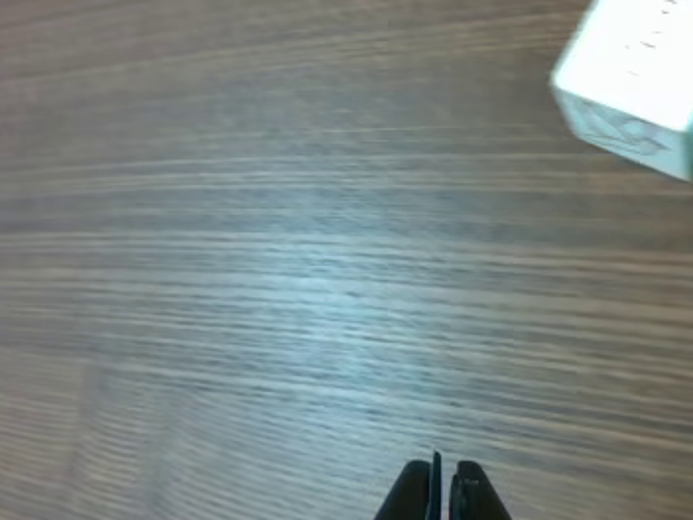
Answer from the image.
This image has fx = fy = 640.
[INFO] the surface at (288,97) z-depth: 8.5 in
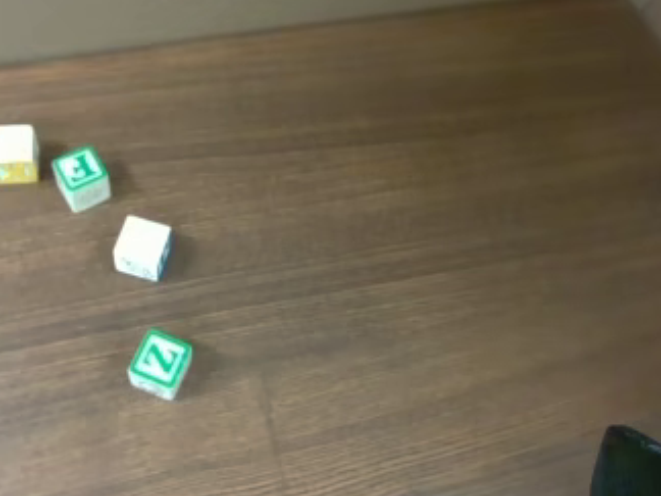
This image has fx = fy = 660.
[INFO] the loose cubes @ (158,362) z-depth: 15.8 in
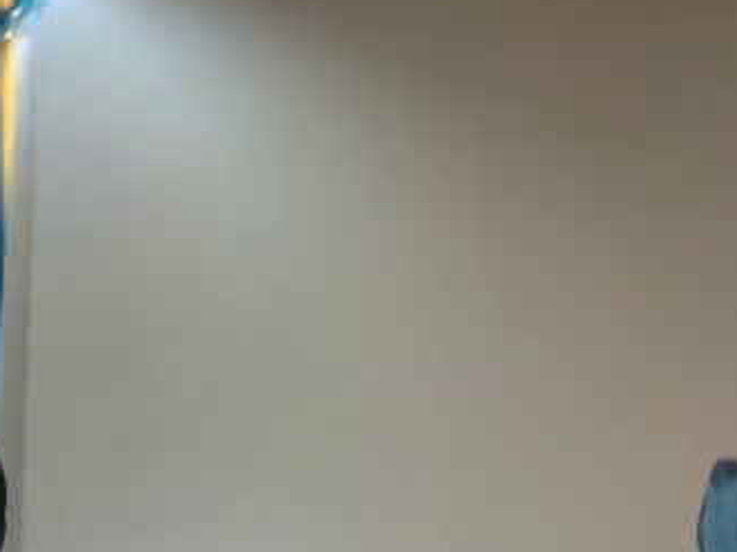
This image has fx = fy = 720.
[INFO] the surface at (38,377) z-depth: 28.3 in
